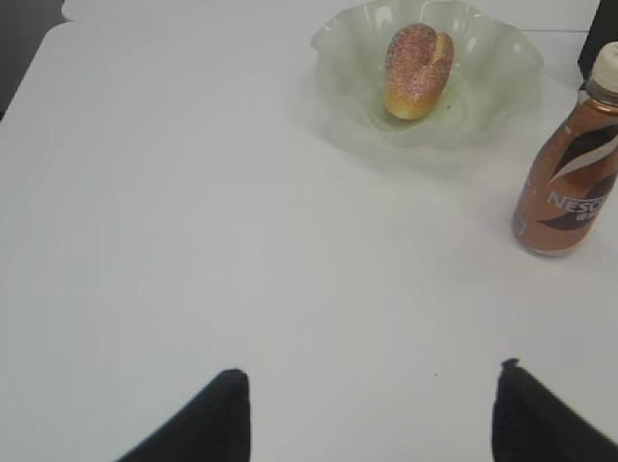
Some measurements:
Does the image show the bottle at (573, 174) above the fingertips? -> yes
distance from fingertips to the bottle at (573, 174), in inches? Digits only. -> 12.4
